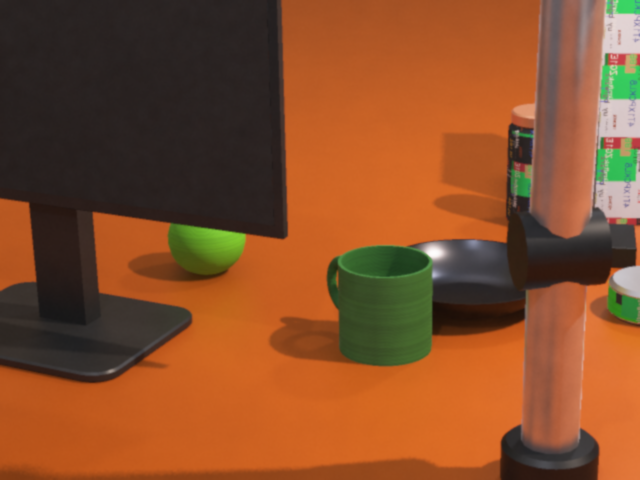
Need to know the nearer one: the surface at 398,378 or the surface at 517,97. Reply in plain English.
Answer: The surface at 398,378.
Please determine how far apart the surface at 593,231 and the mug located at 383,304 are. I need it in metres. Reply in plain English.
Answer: It comes to 0.30 metres.
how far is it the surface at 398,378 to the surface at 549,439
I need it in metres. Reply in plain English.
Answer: The distance is about 0.23 metres.
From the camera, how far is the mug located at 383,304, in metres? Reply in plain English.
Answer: Approximately 1.21 metres.
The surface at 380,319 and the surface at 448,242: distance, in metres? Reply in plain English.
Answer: It comes to 0.25 metres.
